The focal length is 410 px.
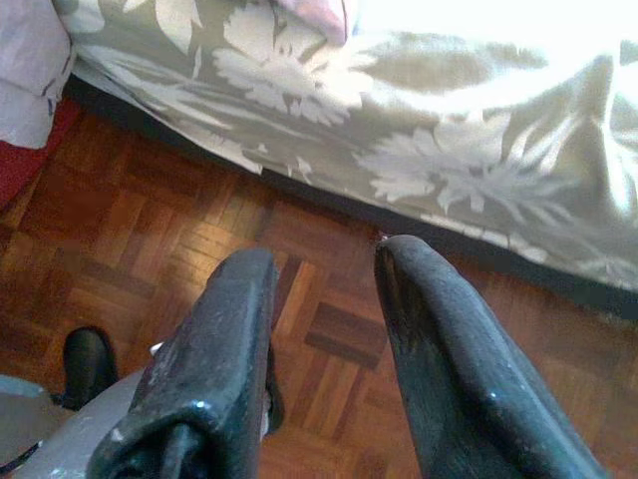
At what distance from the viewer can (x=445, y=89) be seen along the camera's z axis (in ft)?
0.87

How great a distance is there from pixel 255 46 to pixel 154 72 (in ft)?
0.39

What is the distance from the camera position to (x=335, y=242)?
26.44 inches

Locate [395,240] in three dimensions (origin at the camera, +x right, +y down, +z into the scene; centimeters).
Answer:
(1.9, 0.1, 9.4)

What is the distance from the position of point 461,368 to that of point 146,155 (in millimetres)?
702

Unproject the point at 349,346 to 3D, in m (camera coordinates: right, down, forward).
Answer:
(0.062, 0.188, 0.676)

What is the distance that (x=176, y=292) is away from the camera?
2.185ft

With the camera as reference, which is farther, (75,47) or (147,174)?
(147,174)

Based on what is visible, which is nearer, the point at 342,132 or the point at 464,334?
the point at 464,334

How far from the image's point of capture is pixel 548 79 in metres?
0.25

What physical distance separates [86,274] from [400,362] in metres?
0.71

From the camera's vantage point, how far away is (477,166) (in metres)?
0.31

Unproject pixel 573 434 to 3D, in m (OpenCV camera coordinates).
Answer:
(0.038, 0.028, 0.056)

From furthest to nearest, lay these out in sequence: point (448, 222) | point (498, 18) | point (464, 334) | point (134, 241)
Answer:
point (134, 241) → point (448, 222) → point (498, 18) → point (464, 334)

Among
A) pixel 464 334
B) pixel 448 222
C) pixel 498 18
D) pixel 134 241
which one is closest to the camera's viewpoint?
pixel 464 334

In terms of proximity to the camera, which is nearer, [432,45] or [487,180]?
[432,45]

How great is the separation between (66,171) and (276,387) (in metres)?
0.51

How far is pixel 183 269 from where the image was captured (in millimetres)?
668

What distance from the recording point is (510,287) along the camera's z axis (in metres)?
0.67

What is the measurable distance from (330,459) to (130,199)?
1.841ft

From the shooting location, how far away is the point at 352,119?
0.30m

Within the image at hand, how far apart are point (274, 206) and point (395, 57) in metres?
0.43

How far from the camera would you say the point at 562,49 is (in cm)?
24.4
